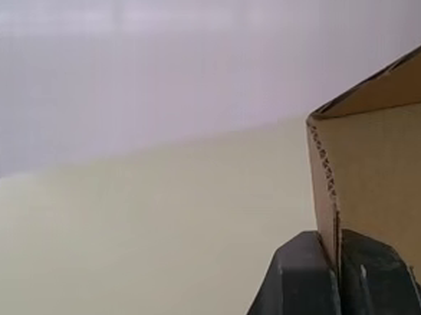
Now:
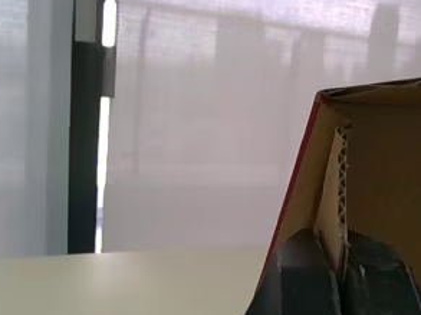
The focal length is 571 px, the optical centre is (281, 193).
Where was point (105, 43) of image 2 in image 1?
out of view
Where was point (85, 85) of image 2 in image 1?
out of view
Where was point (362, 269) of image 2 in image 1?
on the gripper
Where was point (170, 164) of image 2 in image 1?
[44, 35]
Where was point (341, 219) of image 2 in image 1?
on the gripper
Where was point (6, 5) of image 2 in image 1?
out of view
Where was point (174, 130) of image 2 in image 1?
out of view
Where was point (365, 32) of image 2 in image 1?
out of view
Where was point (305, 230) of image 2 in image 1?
on the gripper
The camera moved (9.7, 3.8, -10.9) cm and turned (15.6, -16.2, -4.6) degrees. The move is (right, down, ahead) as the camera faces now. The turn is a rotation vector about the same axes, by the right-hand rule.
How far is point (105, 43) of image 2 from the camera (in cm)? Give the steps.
In image 1: out of view, so can't triangulate
Depth ≈ 76.8 cm
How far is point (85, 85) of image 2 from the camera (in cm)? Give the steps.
In image 1: out of view, so can't triangulate
Depth ≈ 76.4 cm
